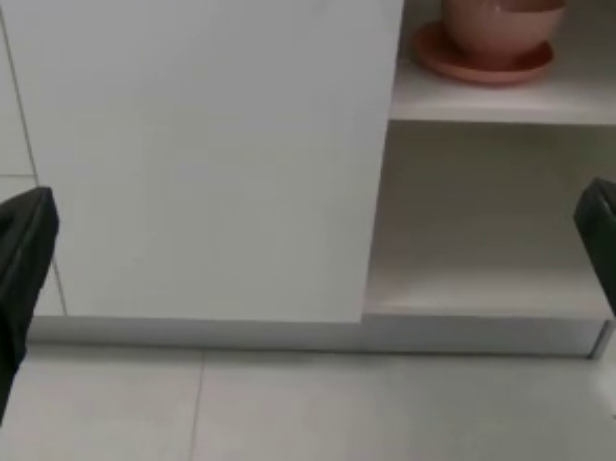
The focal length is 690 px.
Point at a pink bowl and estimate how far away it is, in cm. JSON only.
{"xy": [488, 32], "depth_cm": 79.5}
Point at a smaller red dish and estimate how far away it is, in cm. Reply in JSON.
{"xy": [440, 53], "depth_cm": 83.0}
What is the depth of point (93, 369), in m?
0.964
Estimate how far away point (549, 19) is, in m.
0.789
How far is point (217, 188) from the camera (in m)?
0.788
